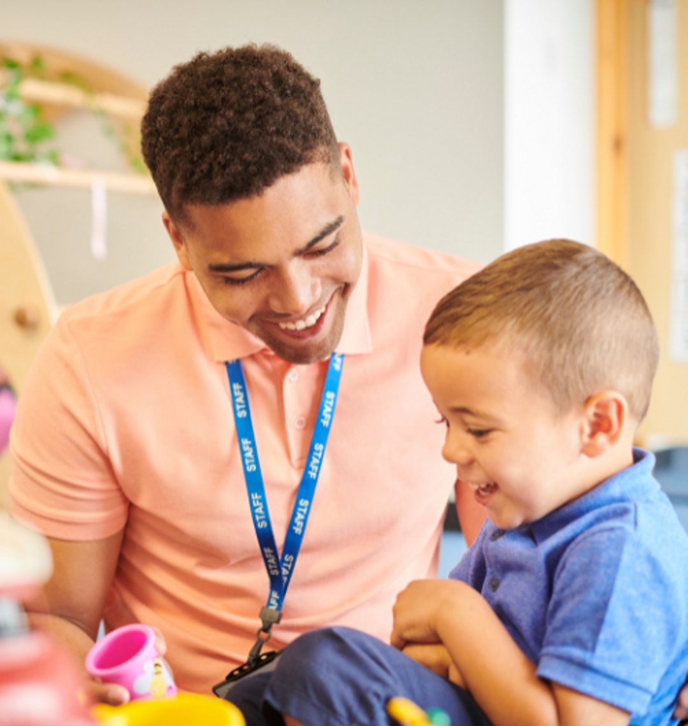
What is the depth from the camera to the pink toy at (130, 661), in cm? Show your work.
Opposite edges: (85, 667), (170, 667)
Real size parallel to the image plane ≈ 8.9 cm
Apparent size = 170 - 85 = 85 px
Focal length ≈ 800 px
Distance = focal length × real size / apparent size = 800 × 8.9 / 85 = 83.8 cm
